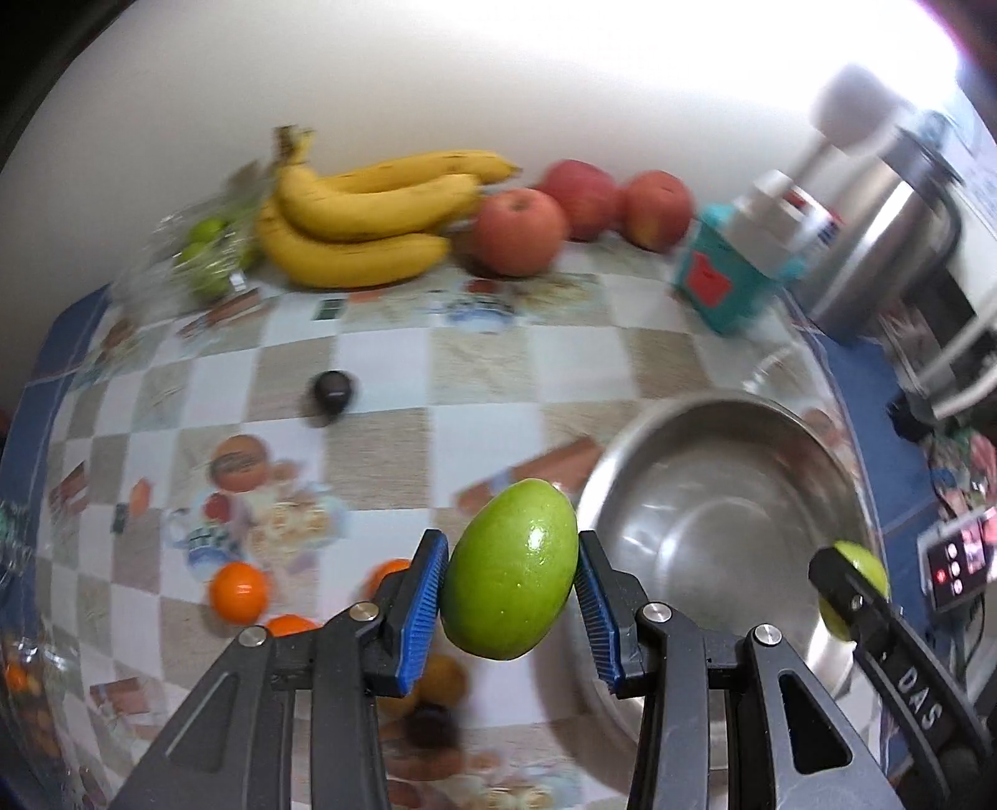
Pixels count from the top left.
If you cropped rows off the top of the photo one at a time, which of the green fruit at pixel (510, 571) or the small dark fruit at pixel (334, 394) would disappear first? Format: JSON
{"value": "the small dark fruit"}
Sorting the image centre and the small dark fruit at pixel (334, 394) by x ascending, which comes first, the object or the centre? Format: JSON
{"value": "the object"}
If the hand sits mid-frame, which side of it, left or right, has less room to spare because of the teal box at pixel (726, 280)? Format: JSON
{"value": "right"}
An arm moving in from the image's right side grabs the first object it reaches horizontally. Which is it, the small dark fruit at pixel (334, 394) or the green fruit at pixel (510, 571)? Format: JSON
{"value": "the green fruit"}
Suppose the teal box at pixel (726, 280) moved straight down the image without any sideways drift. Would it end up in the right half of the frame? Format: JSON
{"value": "yes"}
